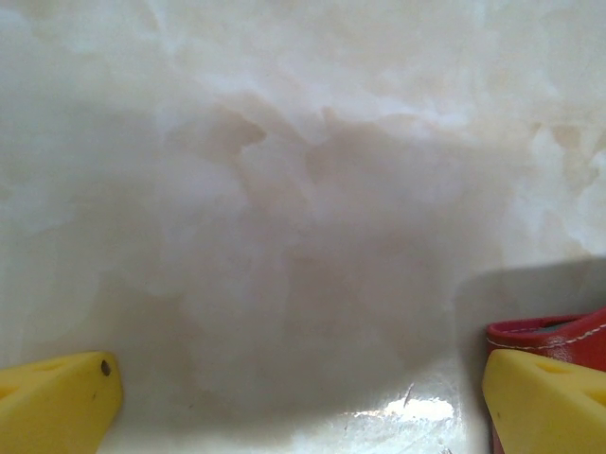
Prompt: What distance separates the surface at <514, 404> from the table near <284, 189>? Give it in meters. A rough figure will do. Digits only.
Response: 0.07

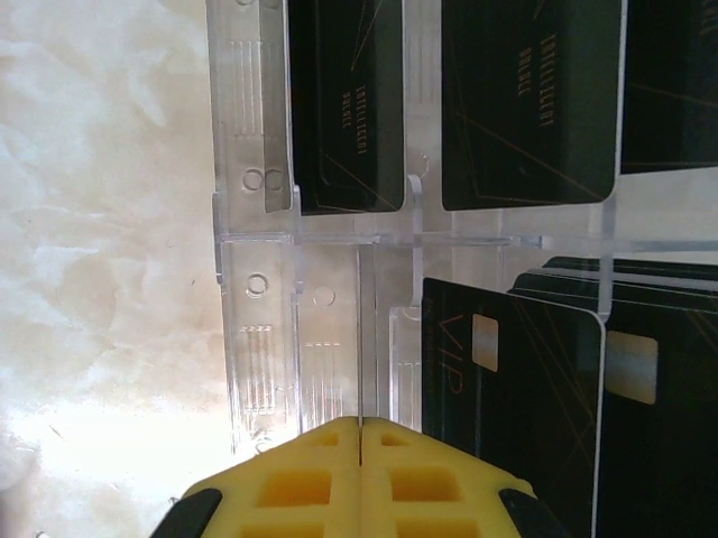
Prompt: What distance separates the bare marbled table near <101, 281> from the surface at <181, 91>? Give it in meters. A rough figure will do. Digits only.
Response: 0.07

